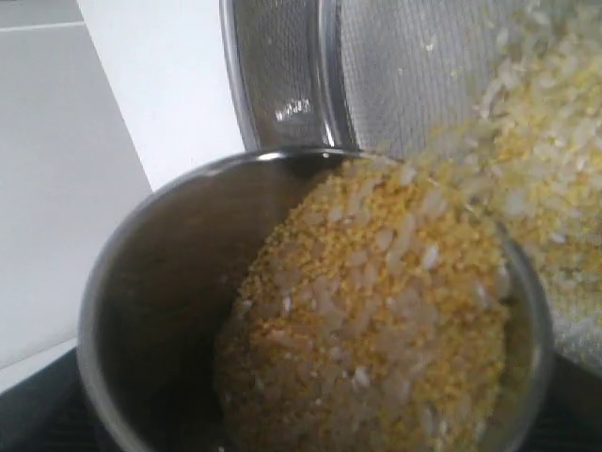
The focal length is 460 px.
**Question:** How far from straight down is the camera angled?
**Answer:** 58 deg

